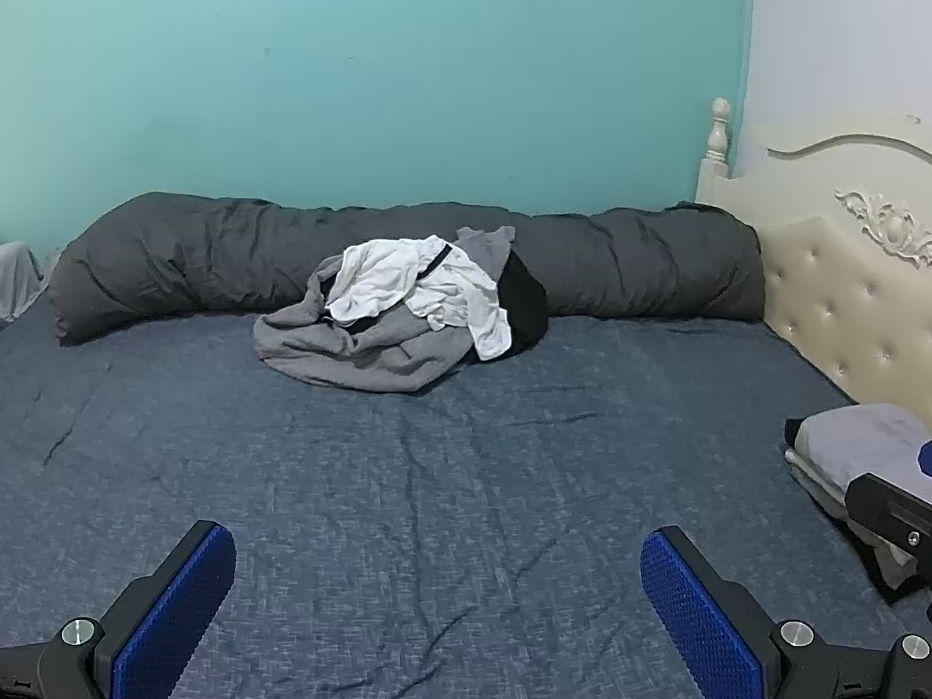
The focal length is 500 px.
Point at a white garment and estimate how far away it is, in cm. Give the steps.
Position in the image: (379, 273)
Edge pixels: (340, 267), (504, 310)
Apparent size = √((504 − 340)² + (310 − 267)²) = 170 px
Actual size ≈ 29.6 cm
Distance from the camera = focal length × actual size ÷ apparent size = 500 × 29.6 ÷ 170 = 87.1 cm
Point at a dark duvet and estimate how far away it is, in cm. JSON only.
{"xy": [437, 667], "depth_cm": 38.9}
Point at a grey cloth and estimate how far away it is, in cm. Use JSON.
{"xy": [396, 354], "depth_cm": 76.3}
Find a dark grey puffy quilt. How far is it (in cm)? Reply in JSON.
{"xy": [163, 251], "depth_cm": 80.8}
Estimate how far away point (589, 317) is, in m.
1.008
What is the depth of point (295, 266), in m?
0.895
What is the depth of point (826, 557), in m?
0.453
